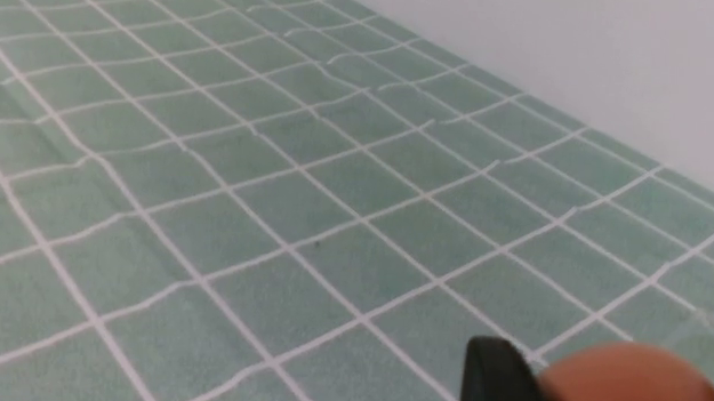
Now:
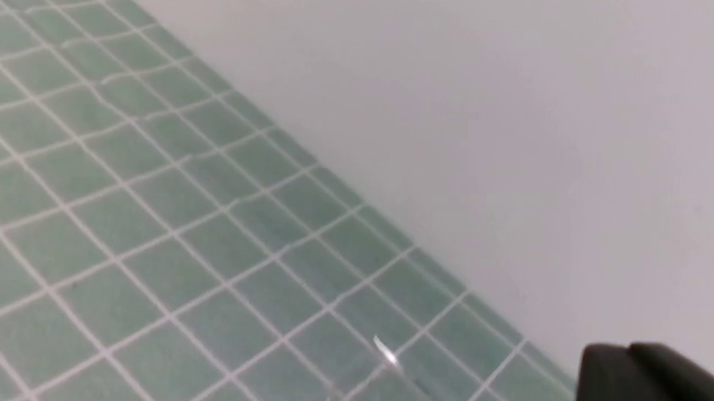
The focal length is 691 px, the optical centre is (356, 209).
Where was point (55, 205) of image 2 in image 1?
[289, 166]
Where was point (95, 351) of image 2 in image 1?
[350, 315]
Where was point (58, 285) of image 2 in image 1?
[299, 243]
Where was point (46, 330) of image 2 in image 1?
[288, 290]
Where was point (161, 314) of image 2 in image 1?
[426, 278]
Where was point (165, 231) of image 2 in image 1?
[416, 193]
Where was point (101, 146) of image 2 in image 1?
[333, 114]
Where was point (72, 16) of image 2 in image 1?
[293, 11]
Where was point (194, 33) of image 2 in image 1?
[422, 12]
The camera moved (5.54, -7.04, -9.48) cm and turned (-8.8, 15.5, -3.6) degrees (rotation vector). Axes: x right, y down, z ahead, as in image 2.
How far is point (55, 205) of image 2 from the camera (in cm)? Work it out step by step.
Same point in image 1: (289, 166)
Lens distortion: small
With the camera's turn undone = (289, 166) rotated by (8.8, -15.5, 3.6) degrees = (93, 40)
Shift in y = 40 - 205 = -165 px
Pixels from centre = 40 - 209 = -169 px
Depth = (focal length * move down - pixels from centre * move ahead) / shift = (691 * (-7.04) - (-169) * (-9.48)) / (-165) = (-4864.64 - 1602.12) / (-165) = -6466.76 / (-165) = 39.2 cm
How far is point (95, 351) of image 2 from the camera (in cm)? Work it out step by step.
Same point in image 1: (350, 315)
Lens distortion: small
With the camera's turn undone = (350, 315) rotated by (8.8, -15.5, 3.6) degrees = (155, 203)
Shift in y = 203 - 351 = -148 px
Pixels from centre = 203 - 209 = -6 px
Depth = (focal length * move down - pixels from centre * move ahead) / shift = (691 * (-7.04) - (-6) * (-9.48)) / (-148) = (-4864.64 - 56.88) / (-148) = -4921.52 / (-148) = 33.3 cm
